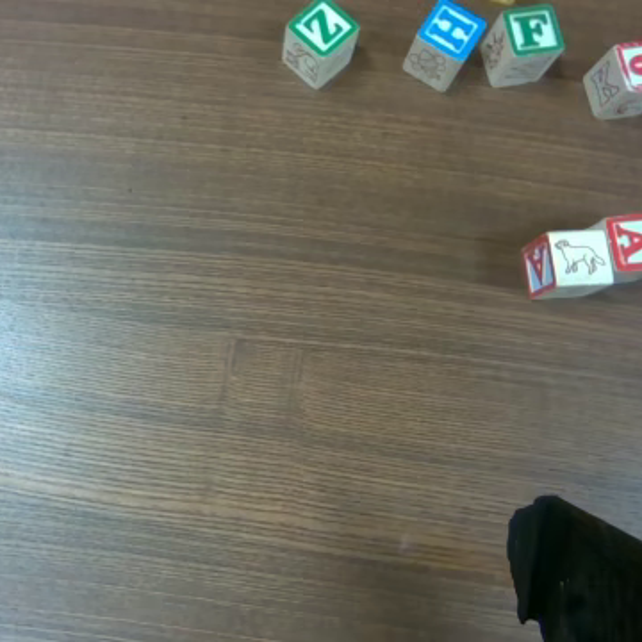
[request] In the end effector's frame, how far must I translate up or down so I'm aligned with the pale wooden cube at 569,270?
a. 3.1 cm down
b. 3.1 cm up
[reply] a
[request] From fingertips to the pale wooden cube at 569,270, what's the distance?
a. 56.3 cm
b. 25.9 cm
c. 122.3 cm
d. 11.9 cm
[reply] b
